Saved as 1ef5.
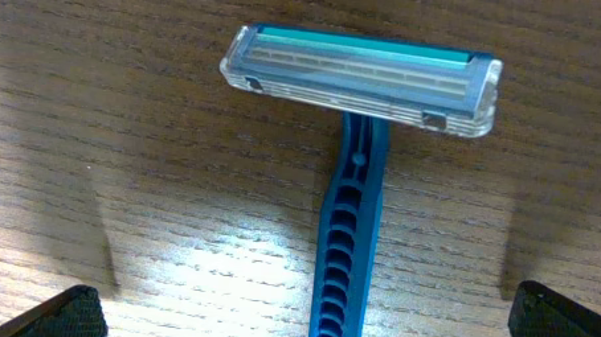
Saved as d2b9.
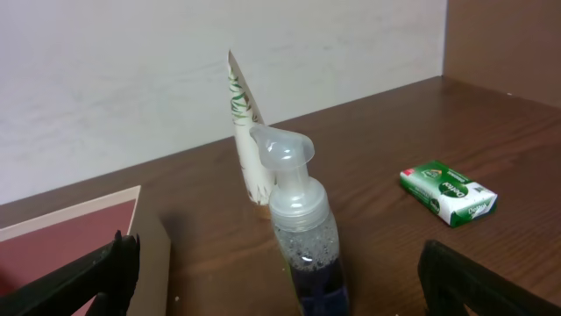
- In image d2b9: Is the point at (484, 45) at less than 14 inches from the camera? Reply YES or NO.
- NO
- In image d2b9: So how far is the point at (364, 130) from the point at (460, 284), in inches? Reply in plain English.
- They're about 18.6 inches apart.
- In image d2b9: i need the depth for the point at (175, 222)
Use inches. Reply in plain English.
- 16.0 inches.
